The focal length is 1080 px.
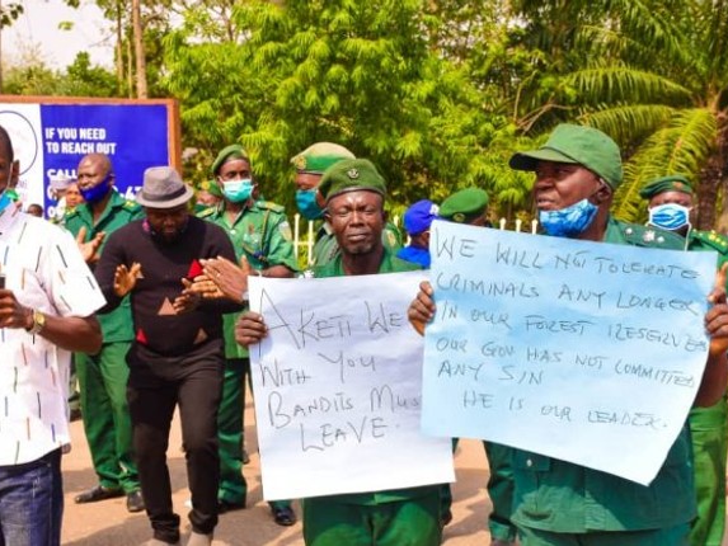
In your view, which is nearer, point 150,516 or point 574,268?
point 574,268

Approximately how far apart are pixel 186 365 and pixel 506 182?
11.1m

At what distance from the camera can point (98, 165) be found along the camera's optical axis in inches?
278

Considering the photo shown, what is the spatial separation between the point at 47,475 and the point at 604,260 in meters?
1.96

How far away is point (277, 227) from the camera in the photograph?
7.01 meters

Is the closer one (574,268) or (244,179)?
(574,268)

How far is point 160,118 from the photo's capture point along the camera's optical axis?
9937mm

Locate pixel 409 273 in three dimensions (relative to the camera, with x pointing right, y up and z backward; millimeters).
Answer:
(157, -2, -3741)

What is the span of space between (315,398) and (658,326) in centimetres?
121

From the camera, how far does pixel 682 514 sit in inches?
128

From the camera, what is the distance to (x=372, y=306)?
377cm

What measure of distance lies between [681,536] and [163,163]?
742 cm

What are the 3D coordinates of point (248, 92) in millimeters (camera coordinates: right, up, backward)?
(-1624, 2542, -15174)

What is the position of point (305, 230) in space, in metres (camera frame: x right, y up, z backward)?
(-0.78, 0.57, -14.50)

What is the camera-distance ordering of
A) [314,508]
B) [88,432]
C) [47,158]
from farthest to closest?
[47,158]
[88,432]
[314,508]

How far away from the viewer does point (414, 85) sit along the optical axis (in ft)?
49.3

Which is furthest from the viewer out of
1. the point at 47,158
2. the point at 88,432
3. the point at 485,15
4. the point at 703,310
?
the point at 485,15

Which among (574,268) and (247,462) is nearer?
(574,268)

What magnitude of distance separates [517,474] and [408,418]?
537 millimetres

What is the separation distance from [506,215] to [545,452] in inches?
619

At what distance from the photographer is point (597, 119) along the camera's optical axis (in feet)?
60.2

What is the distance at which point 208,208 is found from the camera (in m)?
7.41

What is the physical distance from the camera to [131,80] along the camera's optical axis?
22.5 m
